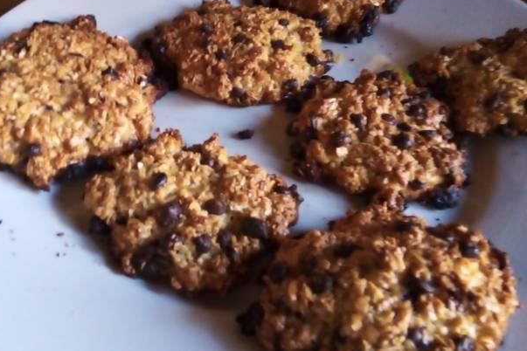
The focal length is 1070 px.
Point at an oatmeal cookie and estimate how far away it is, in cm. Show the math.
Pixel: (190, 212)
Opposite edges: (85, 202), (294, 221)
Apparent size = sqrt((294 - 85)^2 + (221 - 202)^2) = 210 px
Actual size: about 7.0 cm
Distance = focal length * actual size / apparent size = 1070 * 7.0 / 210 = 35.7 cm
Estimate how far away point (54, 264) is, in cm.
35.2
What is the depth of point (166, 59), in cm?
40.8
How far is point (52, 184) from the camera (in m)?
0.374
